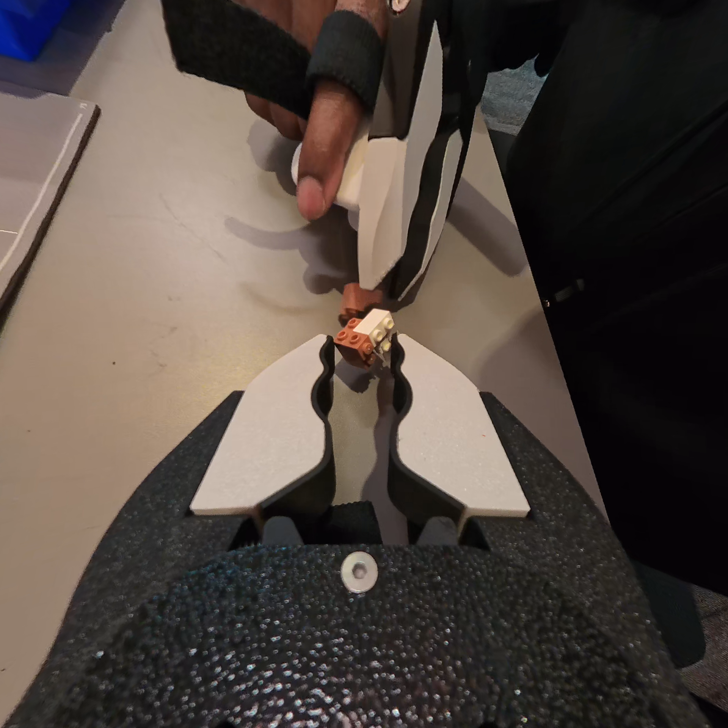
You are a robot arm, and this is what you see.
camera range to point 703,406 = 149 millimetres
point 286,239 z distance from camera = 179 millimetres
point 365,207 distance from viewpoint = 122 millimetres
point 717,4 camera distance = 138 millimetres
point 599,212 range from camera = 185 millimetres
